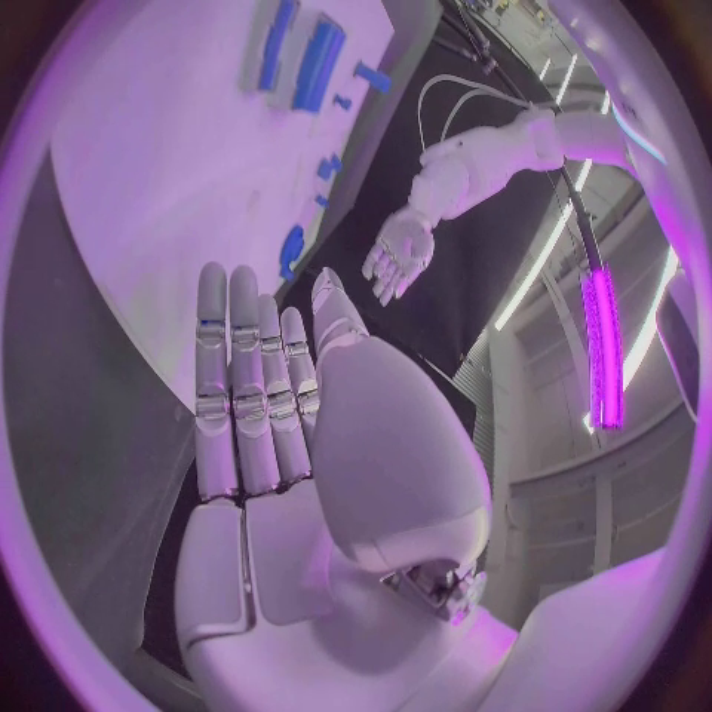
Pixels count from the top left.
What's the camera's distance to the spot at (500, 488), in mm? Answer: 1336 mm
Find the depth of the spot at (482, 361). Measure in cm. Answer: 172.8 cm
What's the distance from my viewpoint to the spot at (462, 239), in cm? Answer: 79.9 cm
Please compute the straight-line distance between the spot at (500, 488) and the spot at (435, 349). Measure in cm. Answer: 128.5 cm
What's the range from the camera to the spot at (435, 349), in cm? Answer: 118.2 cm
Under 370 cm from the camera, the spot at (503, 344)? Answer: yes
